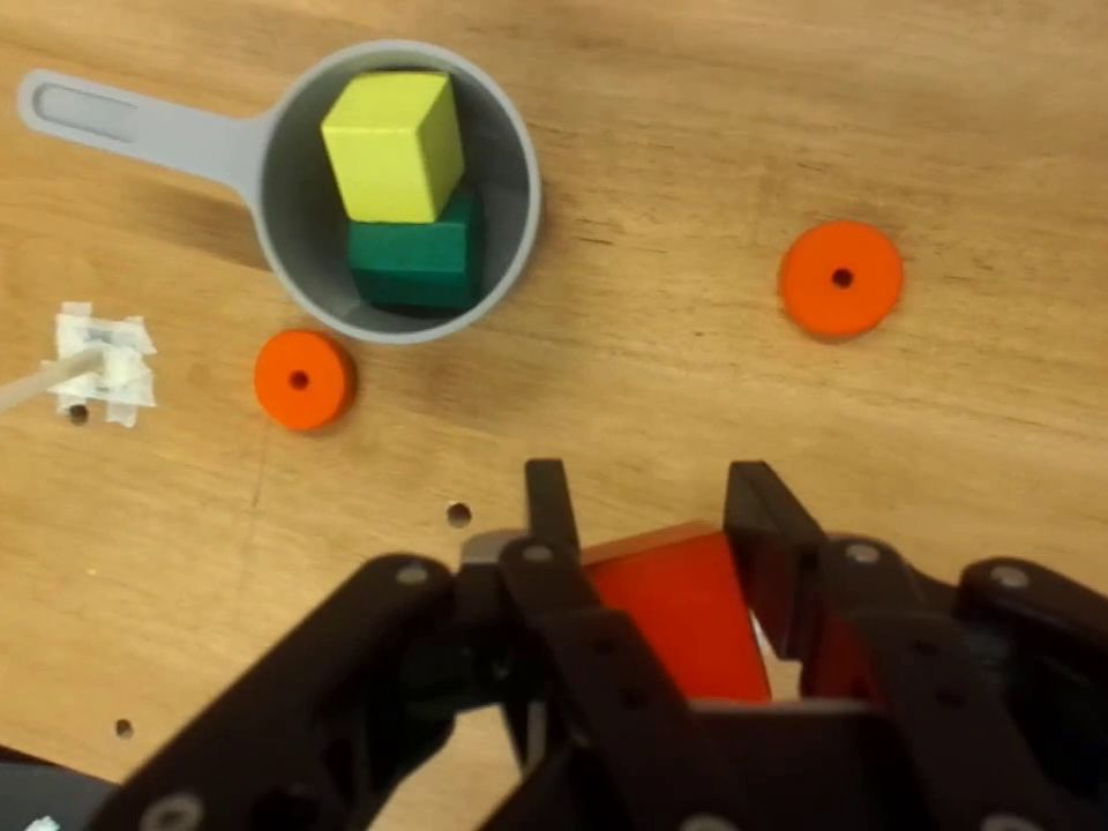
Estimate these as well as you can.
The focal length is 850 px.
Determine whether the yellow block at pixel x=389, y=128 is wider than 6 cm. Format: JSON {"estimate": false}
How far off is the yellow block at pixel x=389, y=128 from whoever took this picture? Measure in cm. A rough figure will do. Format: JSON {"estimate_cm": 24}
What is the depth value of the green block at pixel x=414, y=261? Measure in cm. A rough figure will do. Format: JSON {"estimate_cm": 27}
